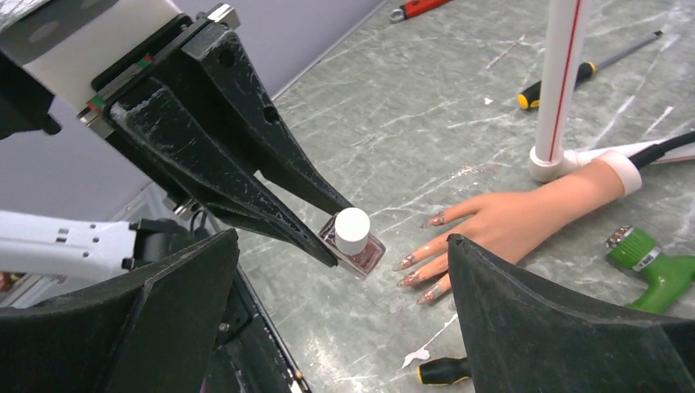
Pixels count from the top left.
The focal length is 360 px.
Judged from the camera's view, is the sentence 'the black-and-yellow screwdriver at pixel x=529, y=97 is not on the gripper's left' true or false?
true

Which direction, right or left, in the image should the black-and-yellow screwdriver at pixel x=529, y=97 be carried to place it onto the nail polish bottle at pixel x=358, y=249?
left

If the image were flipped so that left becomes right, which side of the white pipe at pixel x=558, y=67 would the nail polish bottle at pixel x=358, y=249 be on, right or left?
right

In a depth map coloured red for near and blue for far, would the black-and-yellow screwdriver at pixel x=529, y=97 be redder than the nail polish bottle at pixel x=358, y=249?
no

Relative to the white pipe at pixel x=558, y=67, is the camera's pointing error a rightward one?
no

